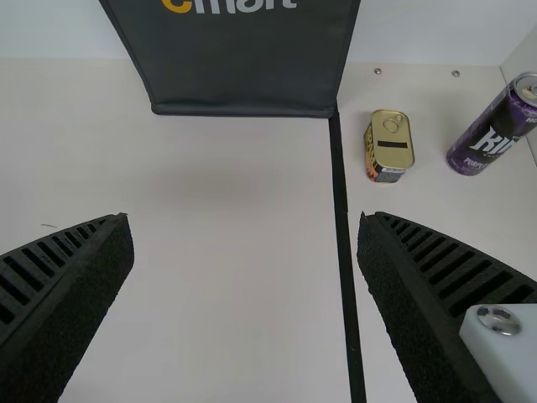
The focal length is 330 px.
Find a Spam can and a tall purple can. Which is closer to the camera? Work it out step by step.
Spam can: at (388, 140), depth ≈ 47.2 cm
Tall purple can: at (509, 117), depth ≈ 38.9 cm
Comparison: 38.9 < 47.2
Answer: tall purple can
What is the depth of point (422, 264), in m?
0.08
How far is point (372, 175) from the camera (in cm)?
48.6
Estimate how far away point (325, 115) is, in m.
0.54
